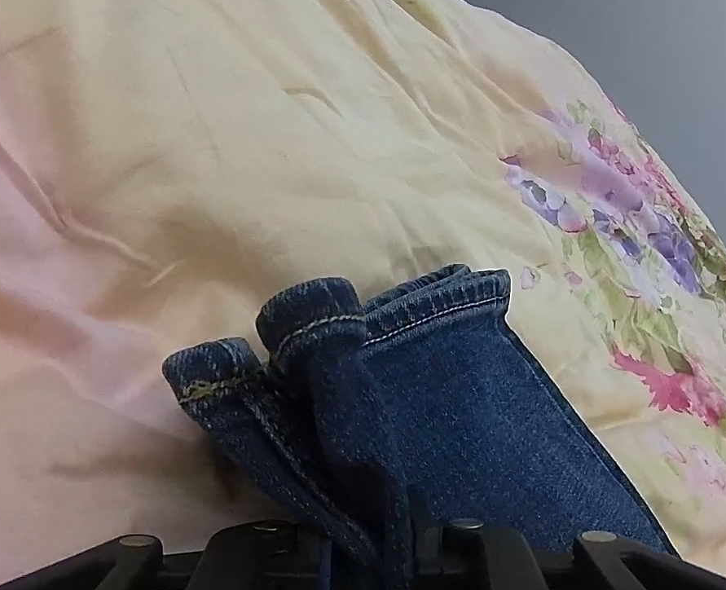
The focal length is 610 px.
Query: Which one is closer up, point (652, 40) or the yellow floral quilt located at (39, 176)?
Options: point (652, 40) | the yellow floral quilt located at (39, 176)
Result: the yellow floral quilt located at (39, 176)
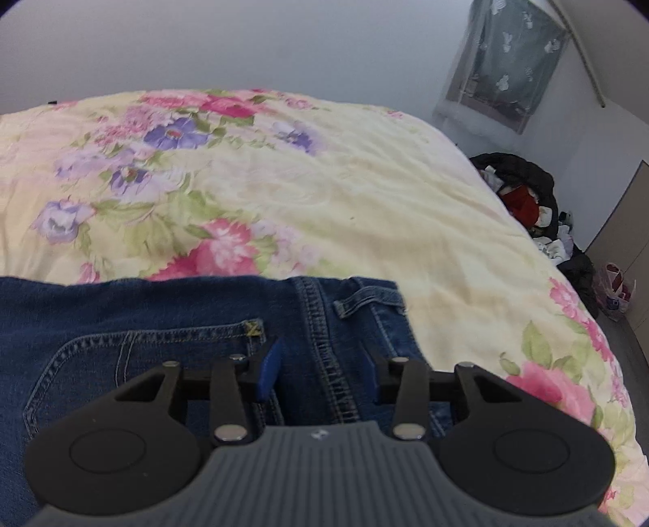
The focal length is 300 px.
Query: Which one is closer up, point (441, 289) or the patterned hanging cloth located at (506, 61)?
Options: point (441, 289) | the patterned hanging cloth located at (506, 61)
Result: point (441, 289)
